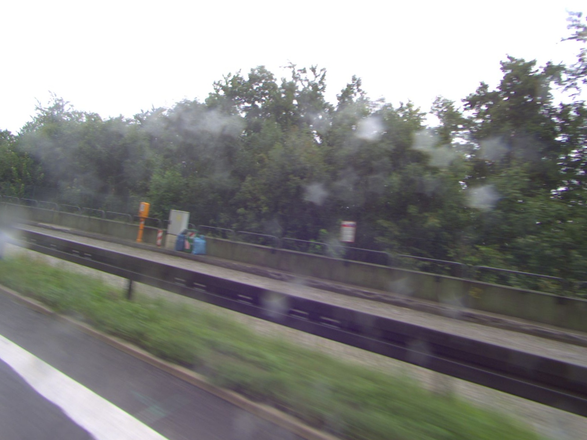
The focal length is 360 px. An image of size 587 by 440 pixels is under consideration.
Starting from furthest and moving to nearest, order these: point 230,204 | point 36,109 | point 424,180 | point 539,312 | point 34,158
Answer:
point 36,109
point 34,158
point 230,204
point 424,180
point 539,312

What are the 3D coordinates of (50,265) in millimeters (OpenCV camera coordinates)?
(-4514, 822, 6781)

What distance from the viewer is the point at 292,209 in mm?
17520

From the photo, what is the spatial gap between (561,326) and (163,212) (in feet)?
61.3

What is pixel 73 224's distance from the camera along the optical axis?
19.1 m

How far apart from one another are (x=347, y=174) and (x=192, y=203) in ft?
34.9

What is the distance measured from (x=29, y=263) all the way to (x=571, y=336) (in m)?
11.0

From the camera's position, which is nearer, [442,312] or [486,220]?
[442,312]

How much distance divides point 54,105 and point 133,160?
879 inches

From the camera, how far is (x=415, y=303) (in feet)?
30.9

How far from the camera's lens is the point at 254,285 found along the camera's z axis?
31.6 feet

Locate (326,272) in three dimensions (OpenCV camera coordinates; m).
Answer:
(1.07, 1.65, 11.68)

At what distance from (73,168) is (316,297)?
29.2 meters

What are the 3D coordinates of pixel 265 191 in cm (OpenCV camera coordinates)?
(-153, -148, 1976)

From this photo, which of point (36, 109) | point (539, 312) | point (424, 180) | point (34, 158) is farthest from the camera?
point (36, 109)

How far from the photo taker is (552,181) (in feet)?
62.9

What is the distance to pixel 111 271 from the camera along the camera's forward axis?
16.0ft

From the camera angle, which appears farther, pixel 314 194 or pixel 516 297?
pixel 314 194

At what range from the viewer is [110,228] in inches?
693

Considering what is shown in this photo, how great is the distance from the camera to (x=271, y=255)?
12.9m

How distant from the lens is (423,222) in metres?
14.8

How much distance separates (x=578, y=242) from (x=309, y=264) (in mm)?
9848

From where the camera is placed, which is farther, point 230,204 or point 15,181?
point 15,181
